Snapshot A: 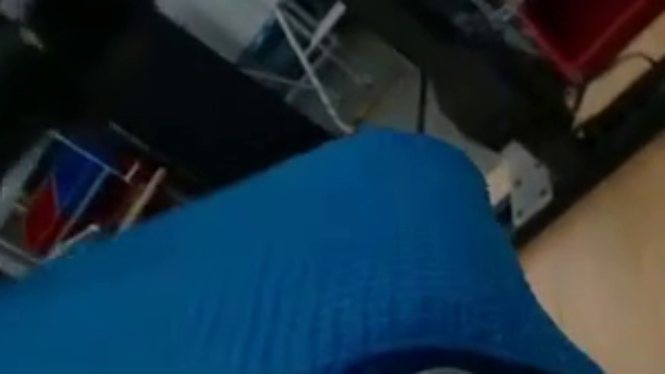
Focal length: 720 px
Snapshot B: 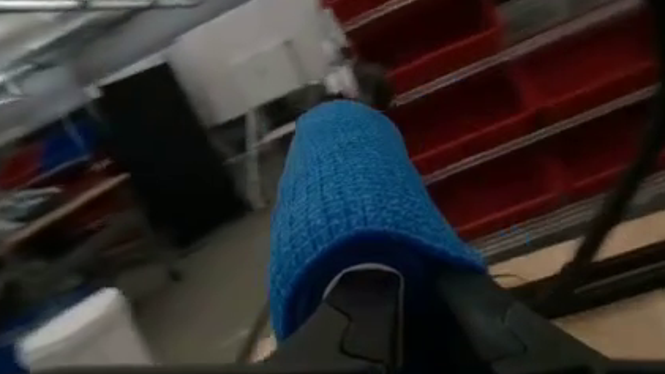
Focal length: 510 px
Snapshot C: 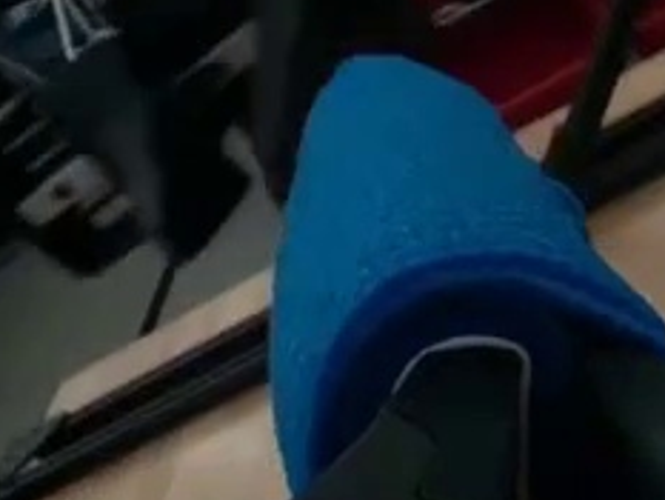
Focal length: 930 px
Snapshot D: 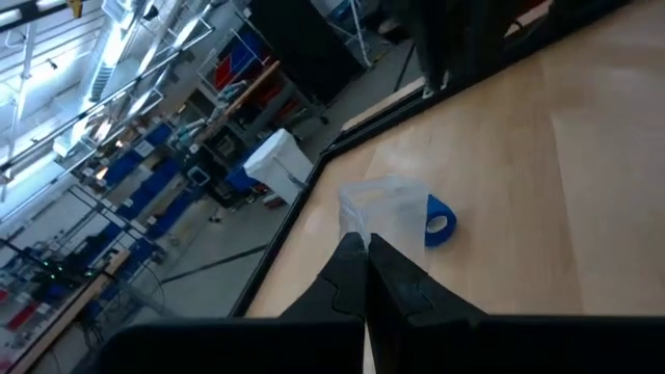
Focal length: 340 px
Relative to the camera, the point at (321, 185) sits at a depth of 0.7 m.
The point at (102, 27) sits 4.5 m from the camera.
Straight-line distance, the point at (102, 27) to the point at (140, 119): 1.3 m.
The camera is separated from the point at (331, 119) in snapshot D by 4.1 m.
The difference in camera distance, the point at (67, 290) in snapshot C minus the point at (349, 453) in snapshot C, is 3.7 m.
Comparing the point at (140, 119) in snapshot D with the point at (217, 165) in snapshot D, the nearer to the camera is the point at (217, 165) in snapshot D.
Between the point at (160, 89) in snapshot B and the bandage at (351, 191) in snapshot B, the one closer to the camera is the bandage at (351, 191) in snapshot B.
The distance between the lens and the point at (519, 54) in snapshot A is 0.6 m.
